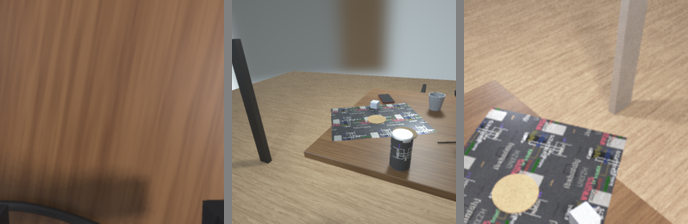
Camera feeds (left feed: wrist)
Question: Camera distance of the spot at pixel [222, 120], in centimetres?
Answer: 15.3

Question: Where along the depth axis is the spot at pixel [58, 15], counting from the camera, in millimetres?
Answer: 142

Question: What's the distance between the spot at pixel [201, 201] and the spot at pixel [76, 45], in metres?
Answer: 0.120

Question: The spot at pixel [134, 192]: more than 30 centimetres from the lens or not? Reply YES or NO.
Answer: NO

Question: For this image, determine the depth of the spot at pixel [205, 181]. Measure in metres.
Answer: 0.157

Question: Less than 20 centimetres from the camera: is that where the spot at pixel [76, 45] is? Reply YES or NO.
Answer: YES

